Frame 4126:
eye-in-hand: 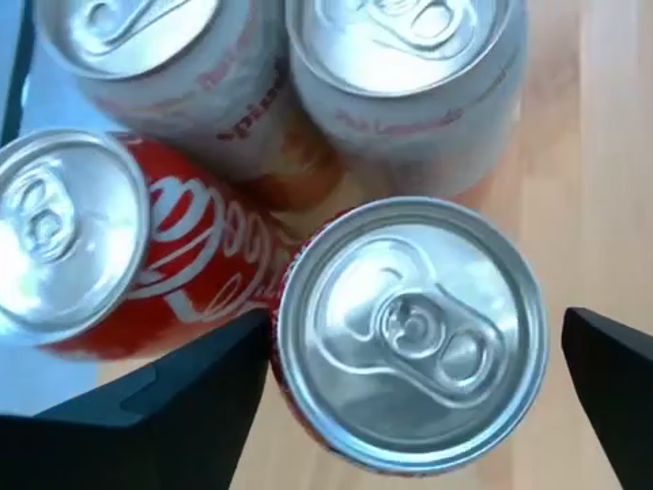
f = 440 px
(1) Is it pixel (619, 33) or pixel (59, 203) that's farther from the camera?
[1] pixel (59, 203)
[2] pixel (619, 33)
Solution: [2] pixel (619, 33)
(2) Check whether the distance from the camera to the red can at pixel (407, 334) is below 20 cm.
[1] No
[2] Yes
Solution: [2] Yes
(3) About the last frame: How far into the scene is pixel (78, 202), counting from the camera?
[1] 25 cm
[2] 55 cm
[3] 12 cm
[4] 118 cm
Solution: [3] 12 cm
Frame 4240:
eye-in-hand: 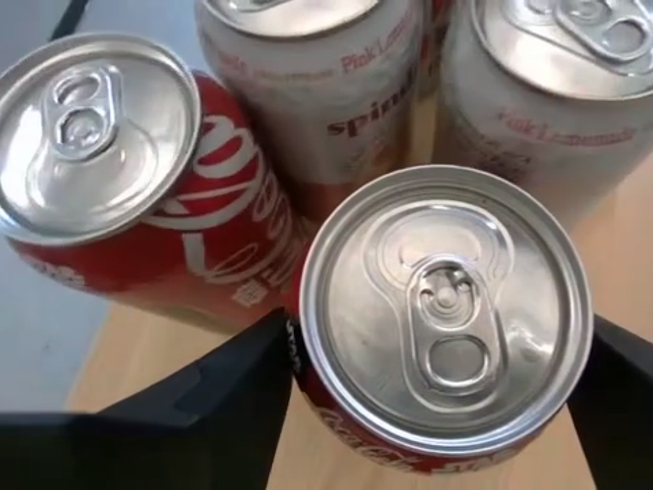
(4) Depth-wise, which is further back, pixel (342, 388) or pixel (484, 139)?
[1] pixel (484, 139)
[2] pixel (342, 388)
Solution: [1] pixel (484, 139)
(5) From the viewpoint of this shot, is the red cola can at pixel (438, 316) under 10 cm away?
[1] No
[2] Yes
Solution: [2] Yes
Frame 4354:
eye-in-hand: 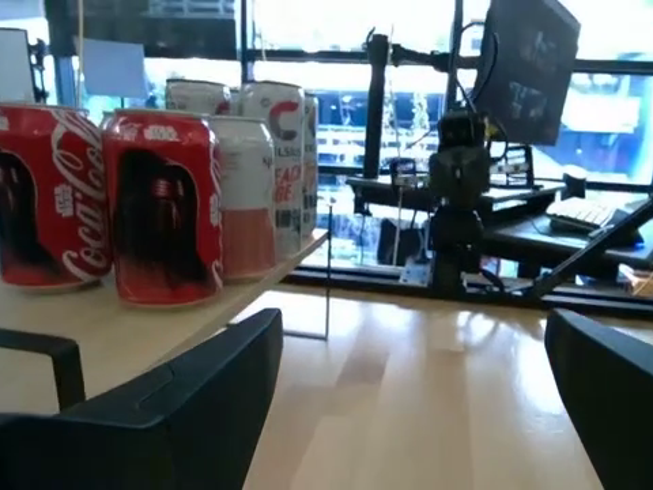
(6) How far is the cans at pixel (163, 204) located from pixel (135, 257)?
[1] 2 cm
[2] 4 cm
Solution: [2] 4 cm
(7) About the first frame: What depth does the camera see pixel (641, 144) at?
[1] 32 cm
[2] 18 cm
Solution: [1] 32 cm
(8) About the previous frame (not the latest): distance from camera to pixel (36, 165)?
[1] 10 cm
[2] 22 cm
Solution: [1] 10 cm
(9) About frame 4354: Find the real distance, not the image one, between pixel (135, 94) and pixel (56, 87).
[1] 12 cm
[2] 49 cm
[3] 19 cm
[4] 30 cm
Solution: [2] 49 cm
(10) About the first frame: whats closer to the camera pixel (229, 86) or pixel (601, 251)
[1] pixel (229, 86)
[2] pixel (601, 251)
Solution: [1] pixel (229, 86)
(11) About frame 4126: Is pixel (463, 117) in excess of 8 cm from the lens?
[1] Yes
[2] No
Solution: [1] Yes
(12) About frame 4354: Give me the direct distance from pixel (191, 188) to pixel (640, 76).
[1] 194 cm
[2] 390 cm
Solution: [2] 390 cm
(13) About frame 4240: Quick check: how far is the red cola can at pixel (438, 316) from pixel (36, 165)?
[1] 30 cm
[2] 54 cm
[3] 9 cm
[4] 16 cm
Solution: [3] 9 cm
